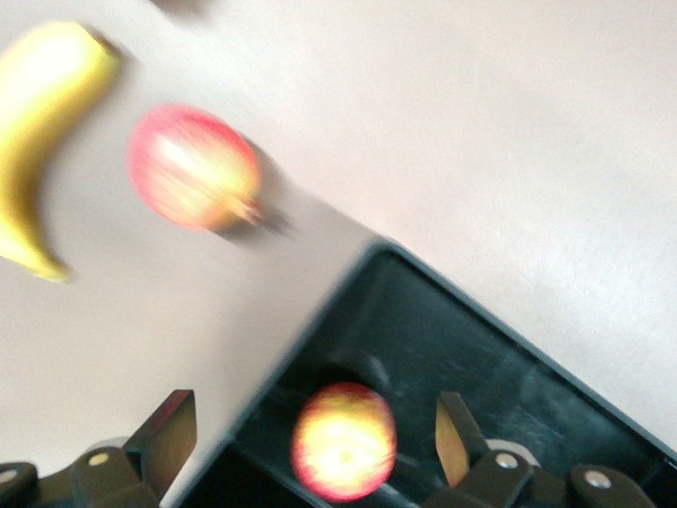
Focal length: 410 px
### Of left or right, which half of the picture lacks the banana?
right

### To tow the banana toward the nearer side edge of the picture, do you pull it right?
no

